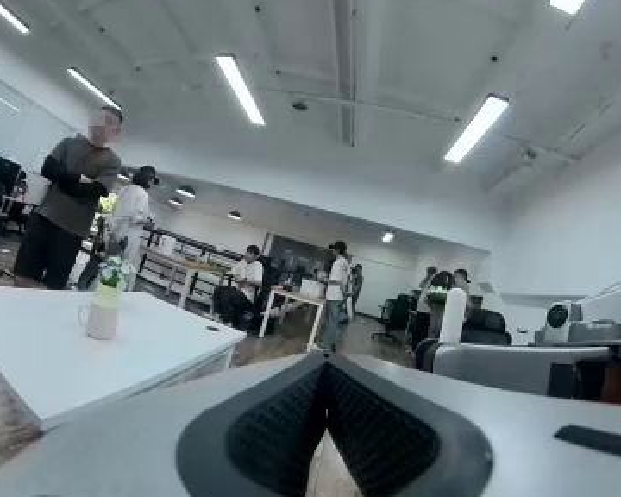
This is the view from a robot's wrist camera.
[INFO] point-to-point distance the spot at pixel (490, 199)–the cup at (99, 316) (metres): 4.85
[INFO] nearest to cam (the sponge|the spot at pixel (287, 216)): Sponge not visible.
